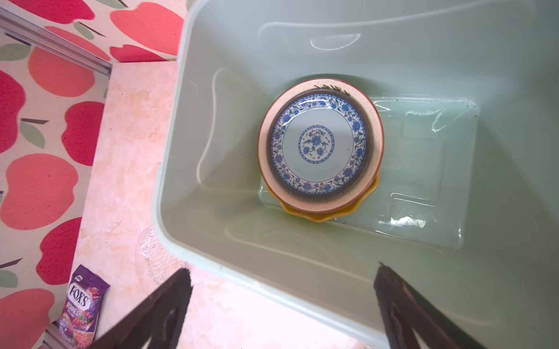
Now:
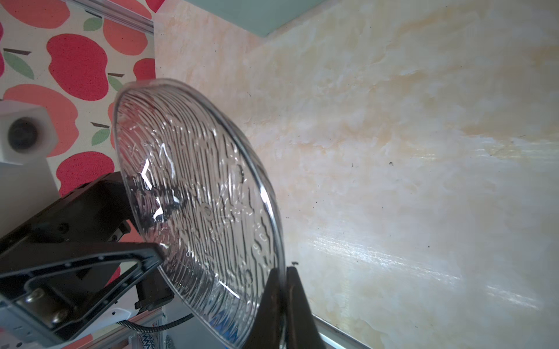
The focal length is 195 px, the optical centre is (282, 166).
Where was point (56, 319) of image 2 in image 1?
out of view
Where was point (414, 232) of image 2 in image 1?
out of view
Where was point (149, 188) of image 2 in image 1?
out of view
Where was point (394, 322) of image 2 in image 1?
out of view
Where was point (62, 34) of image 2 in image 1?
out of view
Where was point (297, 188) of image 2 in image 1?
out of view
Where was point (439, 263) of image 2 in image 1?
out of view
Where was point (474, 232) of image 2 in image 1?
out of view
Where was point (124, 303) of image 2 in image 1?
out of view
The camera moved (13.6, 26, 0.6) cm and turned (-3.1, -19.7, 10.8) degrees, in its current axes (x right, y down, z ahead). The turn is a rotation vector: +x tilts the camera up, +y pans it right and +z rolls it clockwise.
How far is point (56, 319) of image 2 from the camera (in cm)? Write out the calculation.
In image 1: out of view, so can't triangulate
Depth by eye ≈ 12.3 cm
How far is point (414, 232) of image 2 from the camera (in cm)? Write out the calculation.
In image 1: out of view, so can't triangulate
Depth by eye ≈ 21.6 cm
